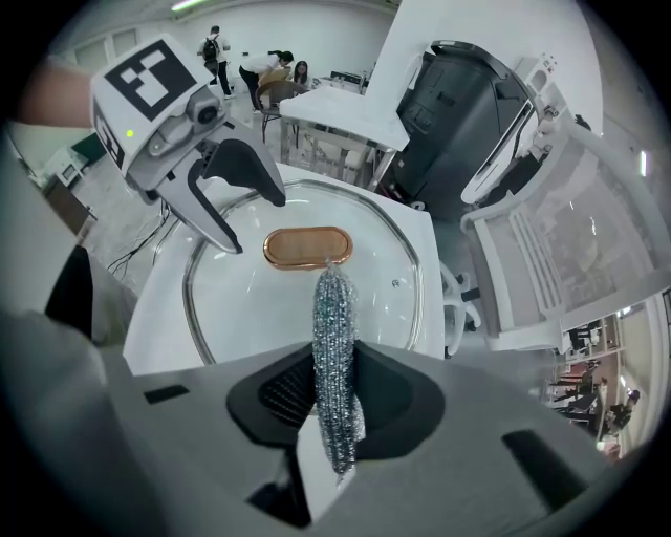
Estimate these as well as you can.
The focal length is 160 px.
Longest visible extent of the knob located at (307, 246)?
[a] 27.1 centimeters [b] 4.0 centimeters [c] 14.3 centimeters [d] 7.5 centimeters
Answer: [d]
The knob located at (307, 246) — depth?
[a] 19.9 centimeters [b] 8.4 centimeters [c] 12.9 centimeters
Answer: [c]
